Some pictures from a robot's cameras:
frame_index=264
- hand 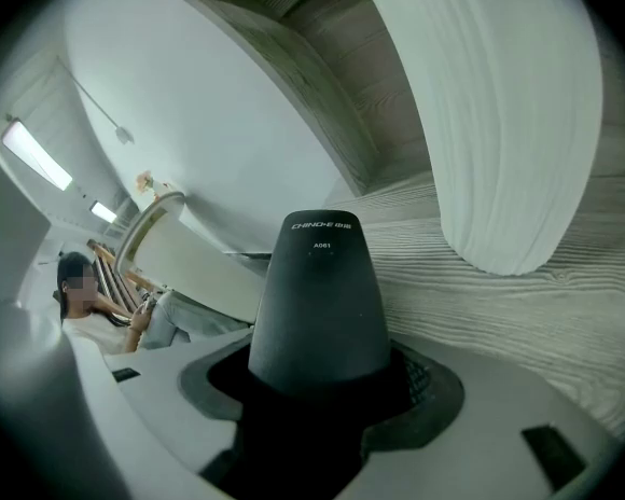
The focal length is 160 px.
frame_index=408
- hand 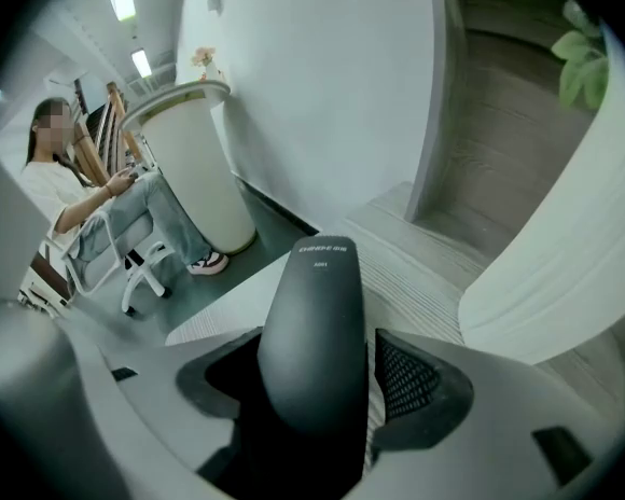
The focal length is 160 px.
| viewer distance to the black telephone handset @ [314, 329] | 8 cm |
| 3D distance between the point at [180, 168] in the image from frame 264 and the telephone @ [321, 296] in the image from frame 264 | 92 cm |
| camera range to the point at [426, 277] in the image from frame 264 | 10 cm |
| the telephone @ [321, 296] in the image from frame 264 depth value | 8 cm |
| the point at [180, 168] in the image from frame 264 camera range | 61 cm |
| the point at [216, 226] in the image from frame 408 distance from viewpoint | 68 cm |
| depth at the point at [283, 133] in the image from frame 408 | 52 cm |
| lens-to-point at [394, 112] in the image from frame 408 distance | 23 cm |
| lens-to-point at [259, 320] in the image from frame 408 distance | 13 cm |
